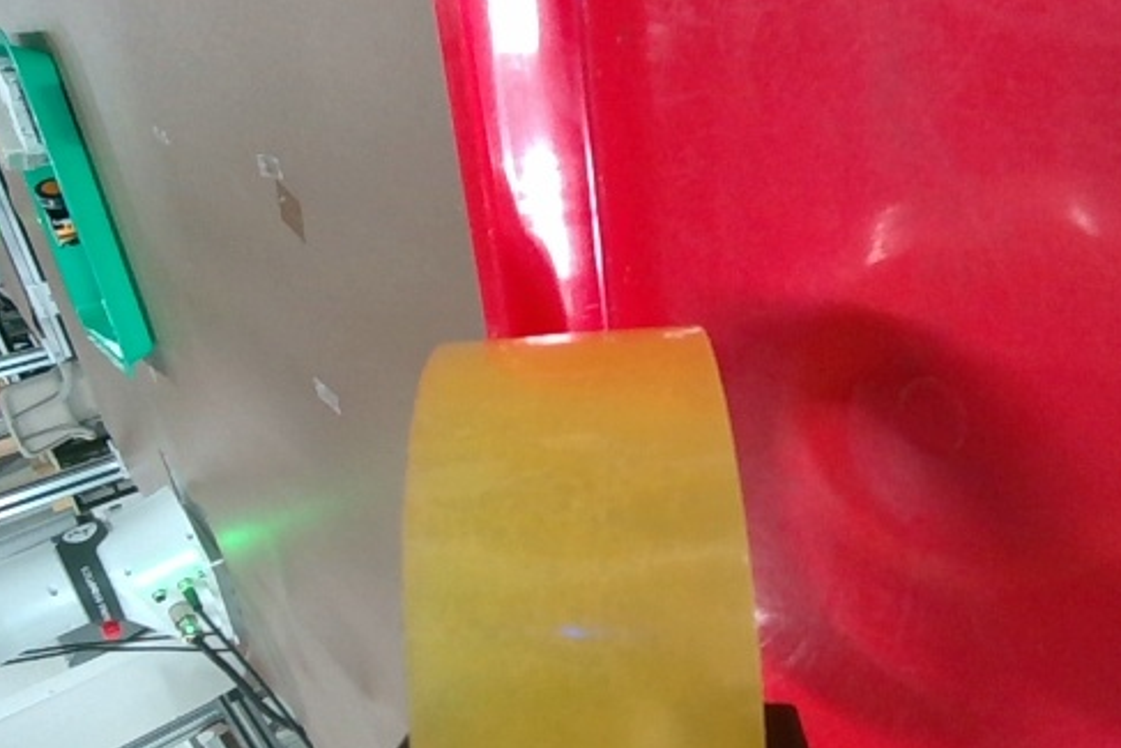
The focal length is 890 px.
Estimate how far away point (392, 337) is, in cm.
40.2
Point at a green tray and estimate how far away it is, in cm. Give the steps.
Position in the image: (97, 270)
Endpoints: (8, 35), (132, 372)
Span in pixels = √((132 − 8)² + (372 − 35)²) = 359 px
Actual span ≈ 32.1 cm
Distance = focal length × actual span ÷ span in pixels = 890 × 32.1 ÷ 359 = 79.6 cm
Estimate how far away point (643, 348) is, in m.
0.15
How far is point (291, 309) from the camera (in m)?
0.51
